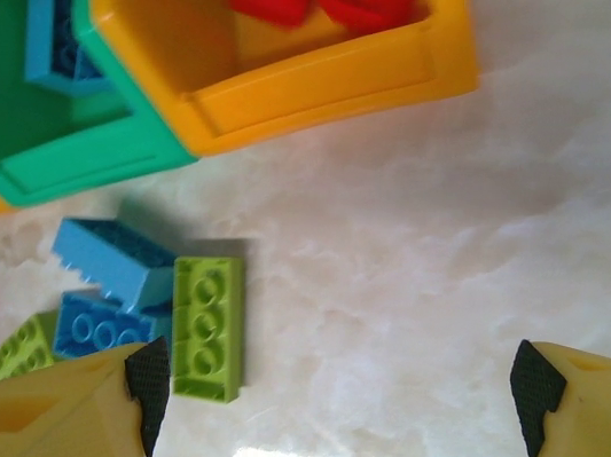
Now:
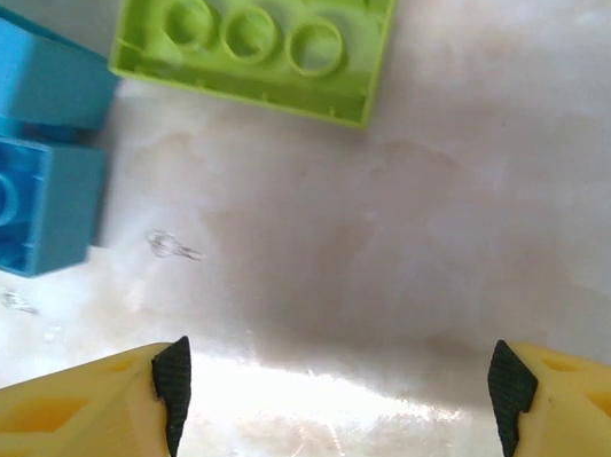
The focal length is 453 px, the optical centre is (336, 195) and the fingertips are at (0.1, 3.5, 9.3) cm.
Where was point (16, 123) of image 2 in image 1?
[140, 308]
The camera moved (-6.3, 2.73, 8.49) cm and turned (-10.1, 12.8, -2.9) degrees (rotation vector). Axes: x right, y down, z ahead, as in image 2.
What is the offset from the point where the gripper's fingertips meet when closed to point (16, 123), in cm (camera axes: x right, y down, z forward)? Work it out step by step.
Match in image 1: (140, 308)
Lens distortion: small
Corrected for the turn = (140, 308) rotated by (10.1, -12.8, 2.9) degrees = (8, 221)
Parallax in y = 221 - 123 = 98 px
Pixels from centre = 221 - 195 = 26 px
Depth = (focal length * move down - pixels from centre * move ahead) / parallax = (453 * 2.73 - 26 * 8.49) / 98 = (1236.69 - 220.74) / 98 = 1015.95 / 98 = 10.4 cm
Right of the camera = (x - centre x) * depth / focal length = (16 - 336) * 10.4 / 453 = -7.3 cm
Down from the camera = (y - centre y) * depth / focal length = (123 - 195) * 10.4 / 453 = -1.7 cm
Offset = (right, down, depth) - fingertips = (-7.3, -1.7, 10.4) - (0.1, 3.5, 9.3) = (-7.4, -5.2, 1.1) cm
Between the fingers? no
